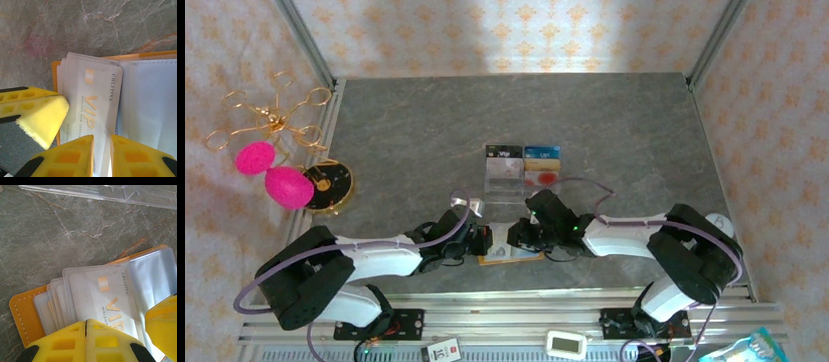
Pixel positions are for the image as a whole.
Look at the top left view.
Prompt: In the tool frame, where vertically is the VIP card at (91, 107) compared with the gripper's line of pointing?
Response: 0.5 inches up.

Prompt: find the forward offset of the VIP card at (91, 107) from the fingertips along the gripper's pointing direction
Response: 0.8 inches.

Prompt: The VIP card at (91, 107) sideways from the fingers: how far?
Response: 0.3 inches to the left.

